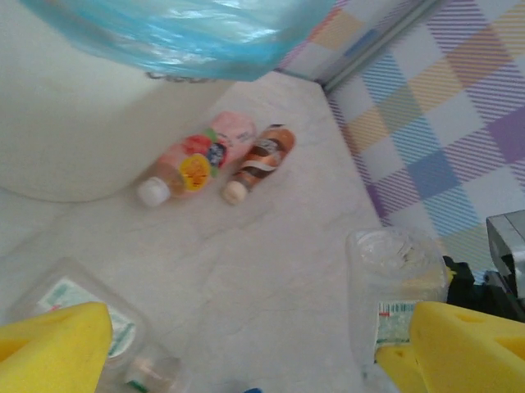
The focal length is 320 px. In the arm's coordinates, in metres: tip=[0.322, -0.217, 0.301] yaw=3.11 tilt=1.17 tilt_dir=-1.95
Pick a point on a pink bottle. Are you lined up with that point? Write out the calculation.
Pink bottle: at (189, 165)
Spot straight below the gripper: (59, 380)
Gap right in the image ≈ 0.058 m
Gap up in the image ≈ 0.219 m
Image right, in the arm's axes = (cos(yaw), sin(yaw)) = (cos(3.11), sin(3.11)) = (-1.000, 0.032)
Image up, in the arm's axes = (-sin(yaw), cos(yaw)) = (-0.032, -1.000)
Move = gap right · image right + gap up · image up = 0.058 · (-1.000, 0.032) + 0.219 · (-0.032, -1.000) = (-0.065, -0.217) m
Goal = tip + move = (0.322, -0.217) + (-0.065, -0.217) = (0.257, -0.434) m
Length of the move = √((-0.065)² + (-0.217)²) = 0.227 m
Lined up (within 0.02 m)? 0.227 ≥ 0.02, so no
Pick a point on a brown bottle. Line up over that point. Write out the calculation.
Brown bottle: at (276, 142)
Spot straight below the gripper: (59, 380)
Gap right in the image ≈ 0.193 m
Gap up in the image ≈ 0.329 m
Image right, in the arm's axes = (cos(yaw), sin(yaw)) = (cos(3.11), sin(3.11)) = (-1.000, 0.032)
Image up, in the arm's axes = (-sin(yaw), cos(yaw)) = (-0.032, -1.000)
Move = gap right · image right + gap up · image up = 0.193 · (-1.000, 0.032) + 0.329 · (-0.032, -1.000) = (-0.204, -0.323) m
Goal = tip + move = (0.322, -0.217) + (-0.204, -0.323) = (0.118, -0.540) m
Length of the move = √((-0.204)² + (-0.323)²) = 0.382 m
Lined up to begin with (within 0.02 m)? 0.382 ≥ 0.02, so no
